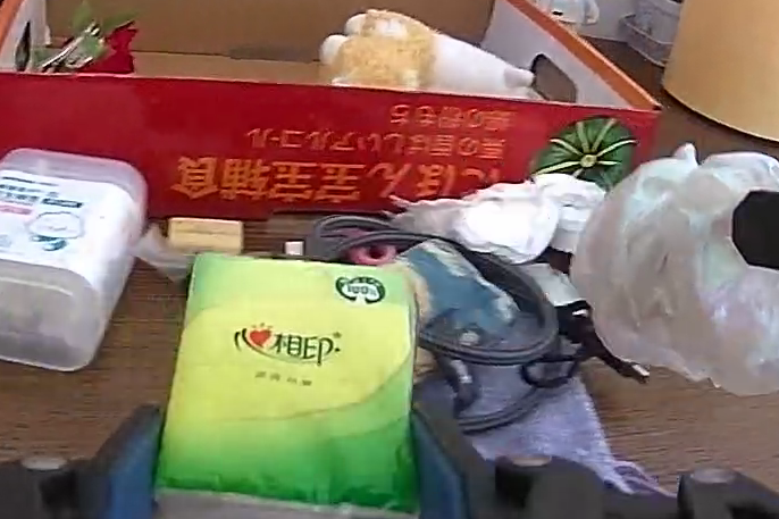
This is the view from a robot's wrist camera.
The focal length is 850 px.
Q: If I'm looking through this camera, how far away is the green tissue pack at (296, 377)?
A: 0.157 m
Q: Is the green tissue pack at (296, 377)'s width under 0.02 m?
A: No
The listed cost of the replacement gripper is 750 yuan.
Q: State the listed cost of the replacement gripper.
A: 750 yuan
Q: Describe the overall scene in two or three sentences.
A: A gripper is at the bottom of the view, with a green and yellow tissue pack between its jaws, above a cluttered brown wood-grain surface. Around it are a clear plastic container with a white label, a coiled grey cable, pieces of cloth and a crumpled translucent plastic bag. Behind them is a red cardboard box with a fluffy orange and white item in it.
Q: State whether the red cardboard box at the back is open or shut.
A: Open
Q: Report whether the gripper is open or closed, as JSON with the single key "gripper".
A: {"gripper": "open"}
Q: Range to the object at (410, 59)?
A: 0.484 m
